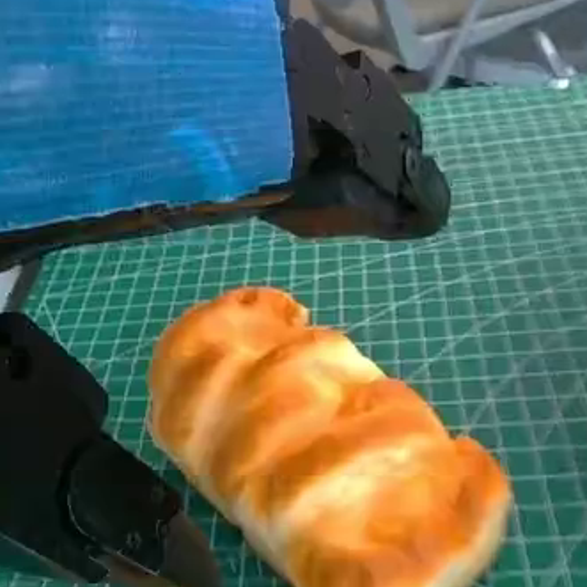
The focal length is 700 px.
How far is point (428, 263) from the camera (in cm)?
27.5
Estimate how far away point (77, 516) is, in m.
0.09
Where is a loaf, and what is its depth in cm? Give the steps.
Position in the image: (320, 460)
Edges: (248, 539), (388, 376)
Size in pixels = sqrt((388 - 248)^2 + (539 - 376)^2) = 215 px
Actual size: about 5.4 cm
Depth = focal length * actual size / size in pixels = 700 * 5.4 / 215 = 17.6 cm
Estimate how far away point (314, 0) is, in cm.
117.8
